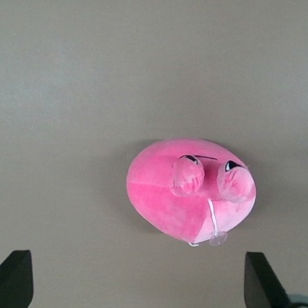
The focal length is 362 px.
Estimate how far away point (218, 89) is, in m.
0.599
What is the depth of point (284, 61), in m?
0.599
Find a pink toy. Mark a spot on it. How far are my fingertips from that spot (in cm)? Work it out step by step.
Where the fingertips would meet: pixel (138, 273), depth ≈ 16.4 cm
Pink toy: pixel (191, 188), depth ≈ 42.2 cm
Ahead = object depth - fingertip depth = 42.2 - 16.4 = 25.8 cm
Right of the fingertips ≈ 4.6 cm
Down from the fingertips ≈ -0.2 cm
Distance = √(ahead² + right² + down²) = √(25.8² + 4.6² + (-0.2)²) = 26.2 cm
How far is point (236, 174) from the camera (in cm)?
43.1
